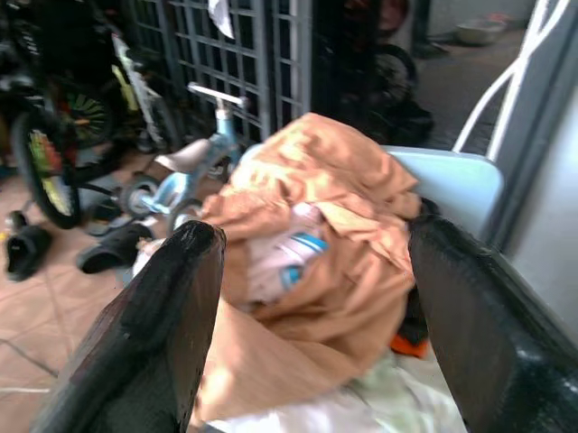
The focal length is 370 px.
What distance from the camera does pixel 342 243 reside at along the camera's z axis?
0.369 m

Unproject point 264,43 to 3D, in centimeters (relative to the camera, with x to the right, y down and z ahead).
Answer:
(-7.8, -55.0, 120.8)

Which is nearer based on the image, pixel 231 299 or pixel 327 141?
pixel 231 299

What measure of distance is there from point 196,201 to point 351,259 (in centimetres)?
97.7

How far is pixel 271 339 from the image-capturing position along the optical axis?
24.9 cm

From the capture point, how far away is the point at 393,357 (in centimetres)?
31.5

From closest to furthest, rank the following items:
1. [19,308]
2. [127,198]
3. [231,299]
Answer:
[231,299] < [19,308] < [127,198]

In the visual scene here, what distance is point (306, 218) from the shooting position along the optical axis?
387mm

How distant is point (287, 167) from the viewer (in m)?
0.436

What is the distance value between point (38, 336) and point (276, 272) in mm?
1015

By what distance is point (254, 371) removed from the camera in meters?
0.243

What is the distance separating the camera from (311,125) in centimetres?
50.6

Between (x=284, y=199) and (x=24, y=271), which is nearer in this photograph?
(x=284, y=199)

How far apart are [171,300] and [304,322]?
252 mm

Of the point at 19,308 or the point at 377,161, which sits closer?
the point at 377,161

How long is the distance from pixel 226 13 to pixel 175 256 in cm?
144.3

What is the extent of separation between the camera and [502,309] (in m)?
0.062

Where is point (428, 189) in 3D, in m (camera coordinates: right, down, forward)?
(0.201, -0.030, 0.524)

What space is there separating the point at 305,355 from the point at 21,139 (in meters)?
1.269

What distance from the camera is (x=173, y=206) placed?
1268mm

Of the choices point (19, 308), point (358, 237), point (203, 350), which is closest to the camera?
point (203, 350)

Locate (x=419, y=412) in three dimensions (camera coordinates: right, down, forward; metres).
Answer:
(0.099, 0.152, 0.275)

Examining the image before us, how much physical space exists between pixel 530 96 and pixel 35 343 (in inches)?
52.42
